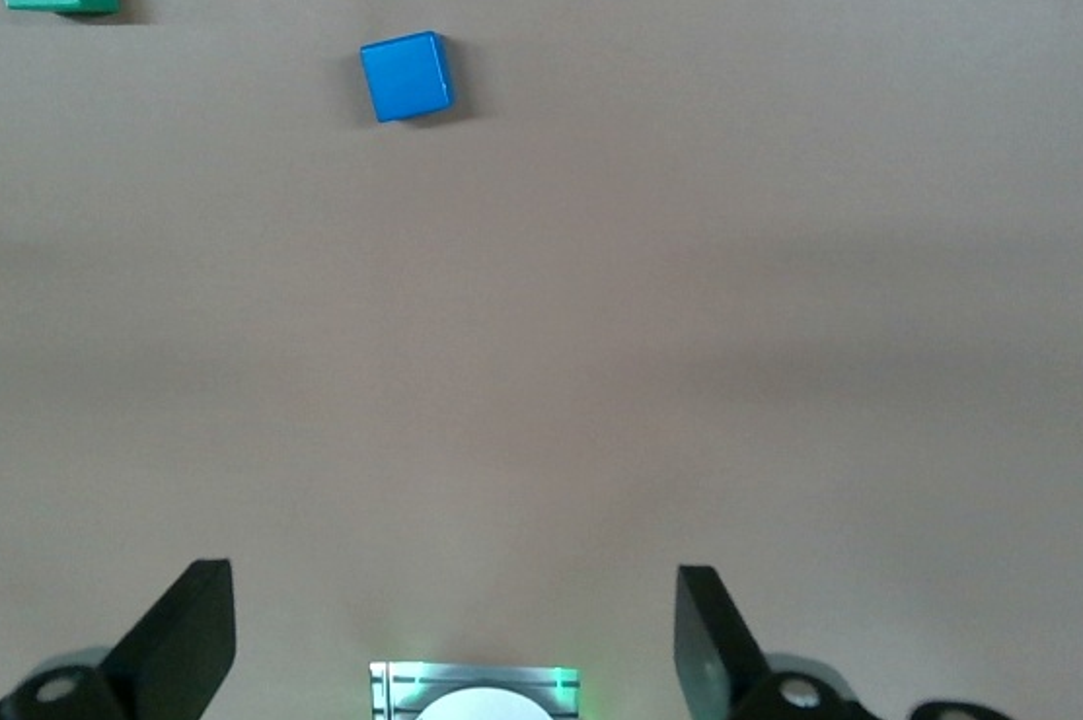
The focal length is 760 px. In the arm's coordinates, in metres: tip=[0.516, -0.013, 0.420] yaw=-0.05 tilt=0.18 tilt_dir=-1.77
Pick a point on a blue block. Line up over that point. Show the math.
Blue block: at (406, 71)
Spot straight below the gripper: (508, 225)
Gap right in the picture ≈ -0.064 m
Gap up in the picture ≈ 0.111 m
Picture right, in the arm's axes = (cos(yaw), sin(yaw)) = (cos(-0.05), sin(-0.05)) = (0.999, -0.050)
Picture up, in the arm's axes = (-sin(yaw), cos(yaw)) = (0.050, 0.999)
Move = gap right × picture right + gap up × picture up = -0.064 × (0.999, -0.050) + 0.111 × (0.050, 0.999) = (-0.058, 0.114) m
Target = tip + move = (0.516, -0.013) + (-0.058, 0.114) = (0.458, 0.101) m
Length of the move = √((-0.058)² + 0.114²) = 0.128 m
Lined up before the move (within 0.02 m)? 0.128 ≥ 0.02, so no
